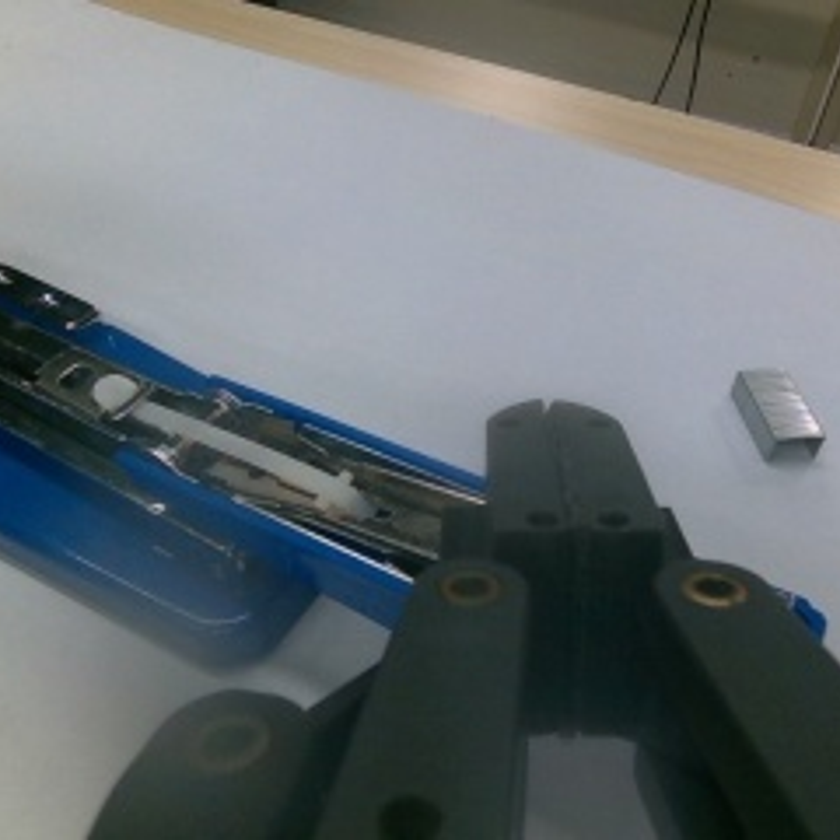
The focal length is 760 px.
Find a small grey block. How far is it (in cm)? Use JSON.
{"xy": [778, 418], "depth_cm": 17.8}
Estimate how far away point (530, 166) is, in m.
0.27
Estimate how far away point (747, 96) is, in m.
1.28
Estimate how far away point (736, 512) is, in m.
0.17
